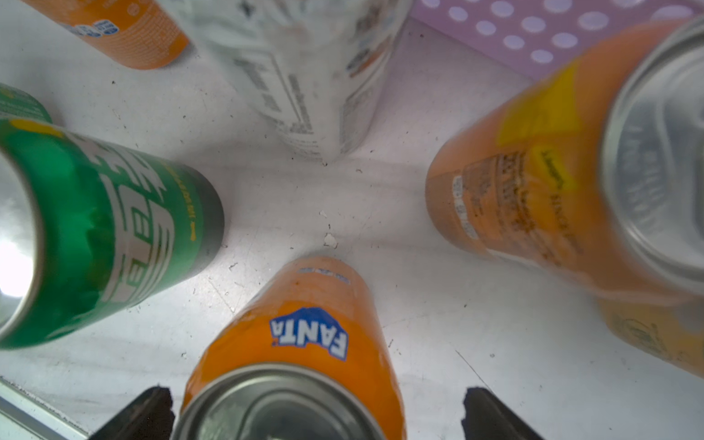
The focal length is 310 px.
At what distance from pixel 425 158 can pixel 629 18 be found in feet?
0.292

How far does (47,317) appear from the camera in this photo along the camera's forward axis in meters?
0.074

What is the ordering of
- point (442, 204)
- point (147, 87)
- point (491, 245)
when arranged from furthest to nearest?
point (147, 87) → point (442, 204) → point (491, 245)

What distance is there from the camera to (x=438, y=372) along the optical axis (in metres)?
0.186

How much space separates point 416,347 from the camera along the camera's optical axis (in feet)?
0.608

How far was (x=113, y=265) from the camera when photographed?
0.086 metres

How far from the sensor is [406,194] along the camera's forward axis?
18.3 centimetres

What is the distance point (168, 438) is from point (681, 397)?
0.870ft

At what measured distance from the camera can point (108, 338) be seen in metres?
0.177

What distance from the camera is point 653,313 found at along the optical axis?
5.98 inches

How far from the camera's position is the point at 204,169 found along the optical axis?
6.99 inches

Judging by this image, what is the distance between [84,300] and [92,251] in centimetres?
1.4

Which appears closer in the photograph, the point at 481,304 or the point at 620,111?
the point at 620,111

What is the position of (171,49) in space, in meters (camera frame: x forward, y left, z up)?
(0.163, 0.101, 0.089)

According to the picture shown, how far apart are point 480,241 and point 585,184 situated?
56 millimetres

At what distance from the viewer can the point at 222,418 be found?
67 mm

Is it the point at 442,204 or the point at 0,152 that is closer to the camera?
the point at 0,152

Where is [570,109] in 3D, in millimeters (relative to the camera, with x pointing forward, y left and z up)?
(78, -50, 24)

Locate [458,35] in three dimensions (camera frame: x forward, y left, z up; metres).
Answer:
(0.177, -0.056, 0.093)

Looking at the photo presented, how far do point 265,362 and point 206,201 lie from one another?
0.109 meters

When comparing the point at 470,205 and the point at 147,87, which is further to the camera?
the point at 147,87

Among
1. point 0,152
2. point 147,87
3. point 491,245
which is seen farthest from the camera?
point 147,87

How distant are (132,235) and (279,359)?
0.066 m
